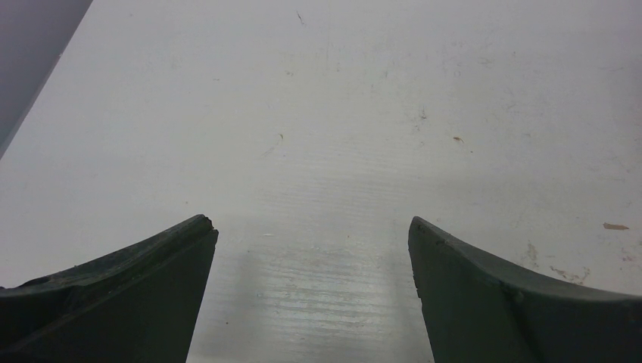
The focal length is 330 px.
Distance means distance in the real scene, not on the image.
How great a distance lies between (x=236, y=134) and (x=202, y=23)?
0.394 ft

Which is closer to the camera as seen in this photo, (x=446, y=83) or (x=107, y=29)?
(x=446, y=83)

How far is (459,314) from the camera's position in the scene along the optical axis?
98mm

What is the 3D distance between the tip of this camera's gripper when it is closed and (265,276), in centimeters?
5.2

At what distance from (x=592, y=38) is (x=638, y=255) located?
171mm

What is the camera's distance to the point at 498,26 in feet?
0.847

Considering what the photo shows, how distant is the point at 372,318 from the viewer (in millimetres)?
169

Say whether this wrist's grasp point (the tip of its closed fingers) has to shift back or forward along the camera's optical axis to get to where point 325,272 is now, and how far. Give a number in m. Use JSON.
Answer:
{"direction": "forward", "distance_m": 0.031}

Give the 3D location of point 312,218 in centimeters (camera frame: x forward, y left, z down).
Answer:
(19.4, 0.4, 1.9)

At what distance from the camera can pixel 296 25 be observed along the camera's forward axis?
267 mm

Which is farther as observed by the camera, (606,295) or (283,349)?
(283,349)

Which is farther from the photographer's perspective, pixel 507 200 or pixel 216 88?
pixel 216 88

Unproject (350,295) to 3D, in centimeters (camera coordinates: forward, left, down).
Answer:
(17.5, -1.7, 5.8)

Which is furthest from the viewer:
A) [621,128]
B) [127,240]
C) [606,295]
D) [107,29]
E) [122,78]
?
[107,29]

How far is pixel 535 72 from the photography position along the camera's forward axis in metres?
0.236

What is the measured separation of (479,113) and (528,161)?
0.044 metres

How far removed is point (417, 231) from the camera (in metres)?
0.137

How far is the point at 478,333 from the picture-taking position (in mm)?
87

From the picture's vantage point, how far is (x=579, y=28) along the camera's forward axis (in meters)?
0.253

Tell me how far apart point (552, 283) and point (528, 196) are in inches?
5.42

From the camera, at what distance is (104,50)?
26.1cm

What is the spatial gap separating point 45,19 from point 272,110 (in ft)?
0.765

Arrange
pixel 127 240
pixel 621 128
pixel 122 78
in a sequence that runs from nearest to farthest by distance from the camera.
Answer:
pixel 127 240
pixel 621 128
pixel 122 78

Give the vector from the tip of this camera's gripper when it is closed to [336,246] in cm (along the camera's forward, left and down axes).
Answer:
(3.7, -1.5, 1.7)

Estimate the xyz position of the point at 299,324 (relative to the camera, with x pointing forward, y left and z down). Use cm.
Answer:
(16.9, 1.0, 7.2)

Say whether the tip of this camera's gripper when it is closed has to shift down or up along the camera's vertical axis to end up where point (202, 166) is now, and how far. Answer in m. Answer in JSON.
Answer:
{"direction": "up", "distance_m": 0.029}

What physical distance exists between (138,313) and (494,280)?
0.296ft
